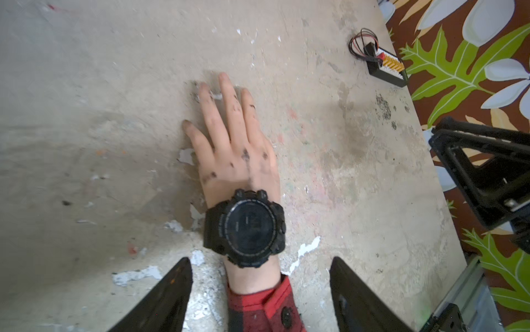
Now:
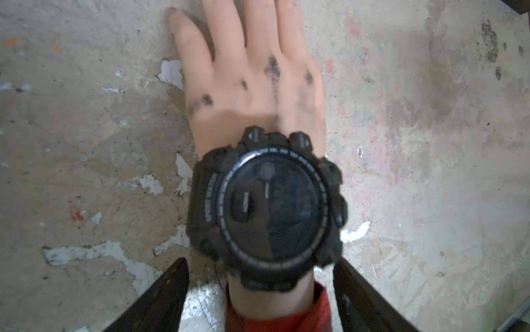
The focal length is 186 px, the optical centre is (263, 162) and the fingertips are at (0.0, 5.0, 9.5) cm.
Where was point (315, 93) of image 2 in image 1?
[269, 161]
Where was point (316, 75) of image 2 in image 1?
[269, 151]
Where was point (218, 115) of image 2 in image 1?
[219, 182]
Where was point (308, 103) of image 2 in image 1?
[266, 169]
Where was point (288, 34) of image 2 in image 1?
[252, 133]
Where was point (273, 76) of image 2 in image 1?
[246, 159]
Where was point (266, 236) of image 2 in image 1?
[247, 242]
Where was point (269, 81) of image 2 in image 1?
[244, 161]
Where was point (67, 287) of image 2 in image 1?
[125, 299]
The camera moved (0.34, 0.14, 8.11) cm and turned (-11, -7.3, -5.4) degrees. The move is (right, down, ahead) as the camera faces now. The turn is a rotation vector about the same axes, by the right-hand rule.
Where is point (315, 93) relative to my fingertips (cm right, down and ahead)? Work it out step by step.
Same point in image 1: (269, 161)
Lens distortion: small, but non-square pixels can throw off triangulation
Depth ~ 10.1 cm
Right of the camera ~ 2.8 cm
Down from the camera ~ -3.5 cm
Offset = (right, down, depth) - fingertips = (2.8, -3.5, 10.1) - (0.0, 5.0, 9.5) = (2.8, -8.5, 0.6) cm
Is that point where the fingertips would close? no
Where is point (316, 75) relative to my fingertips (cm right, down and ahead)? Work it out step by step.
Same point in image 1: (269, 151)
Lens distortion: small, but non-square pixels can throw off triangulation
Depth ~ 10.3 cm
Right of the camera ~ 3.0 cm
Down from the camera ~ -4.5 cm
Offset = (right, down, depth) - fingertips = (3.0, -4.5, 10.3) - (0.0, 5.0, 9.5) = (3.0, -9.5, 0.8) cm
Is that point where the fingertips would close? no
